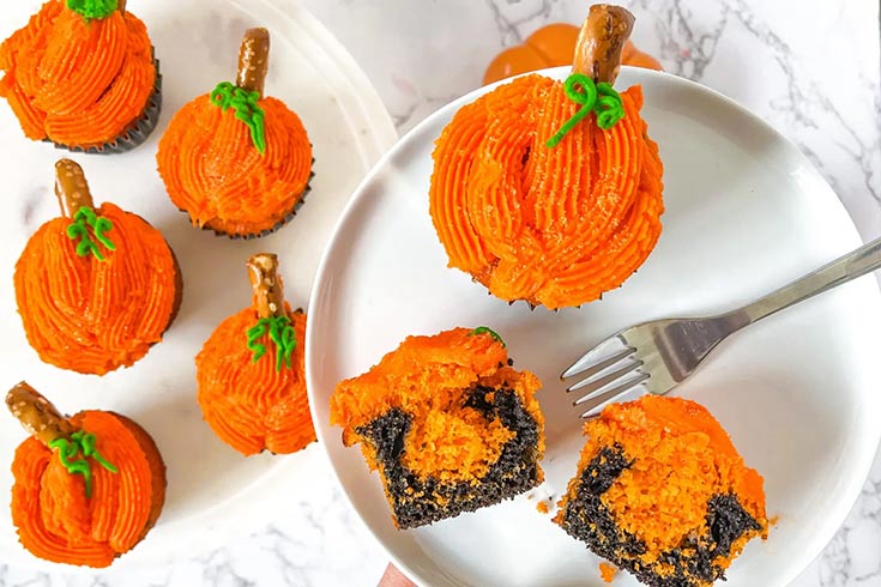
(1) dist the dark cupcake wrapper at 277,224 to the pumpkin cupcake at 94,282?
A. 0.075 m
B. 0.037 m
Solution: A. 0.075 m
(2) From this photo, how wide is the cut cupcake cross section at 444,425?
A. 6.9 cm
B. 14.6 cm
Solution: A. 6.9 cm
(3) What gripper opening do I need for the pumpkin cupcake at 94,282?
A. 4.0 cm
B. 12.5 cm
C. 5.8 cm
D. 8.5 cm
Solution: C. 5.8 cm
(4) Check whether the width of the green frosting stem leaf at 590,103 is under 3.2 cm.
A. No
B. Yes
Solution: B. Yes
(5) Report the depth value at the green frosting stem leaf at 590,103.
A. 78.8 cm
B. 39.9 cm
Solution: B. 39.9 cm
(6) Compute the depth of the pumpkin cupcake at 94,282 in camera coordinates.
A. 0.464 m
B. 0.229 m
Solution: A. 0.464 m
